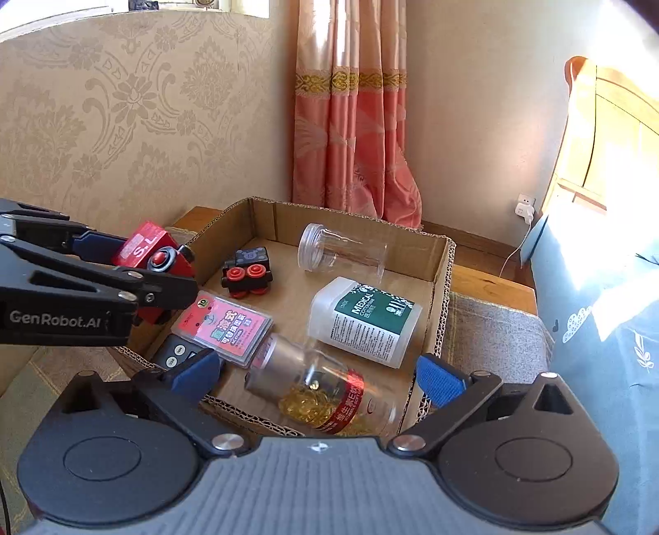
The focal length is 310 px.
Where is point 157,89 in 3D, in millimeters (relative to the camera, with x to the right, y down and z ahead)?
(-247, -292, 348)

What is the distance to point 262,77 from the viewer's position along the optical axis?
0.581m

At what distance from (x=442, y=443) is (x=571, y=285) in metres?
0.956

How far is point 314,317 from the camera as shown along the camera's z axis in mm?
251

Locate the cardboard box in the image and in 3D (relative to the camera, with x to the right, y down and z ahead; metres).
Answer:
(445, 288), at (0.107, 0.005, 0.247)

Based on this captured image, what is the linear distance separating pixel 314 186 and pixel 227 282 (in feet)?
2.077

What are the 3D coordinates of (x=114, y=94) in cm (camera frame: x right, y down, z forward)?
(-27.6, -25.3, 28.3)

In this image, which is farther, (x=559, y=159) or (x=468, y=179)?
(x=468, y=179)

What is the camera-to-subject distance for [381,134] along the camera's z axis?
2.904 feet

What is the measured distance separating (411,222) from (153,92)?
40.98 inches

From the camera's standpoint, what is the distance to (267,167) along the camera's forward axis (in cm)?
75.0

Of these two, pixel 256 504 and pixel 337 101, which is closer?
pixel 256 504

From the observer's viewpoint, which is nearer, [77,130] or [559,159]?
[77,130]

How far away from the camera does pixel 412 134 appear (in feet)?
3.807

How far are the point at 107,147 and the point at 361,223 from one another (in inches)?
13.99

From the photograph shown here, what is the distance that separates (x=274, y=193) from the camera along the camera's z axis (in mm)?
834

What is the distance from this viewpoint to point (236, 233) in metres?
0.369

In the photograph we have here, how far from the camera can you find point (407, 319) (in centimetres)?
23.3
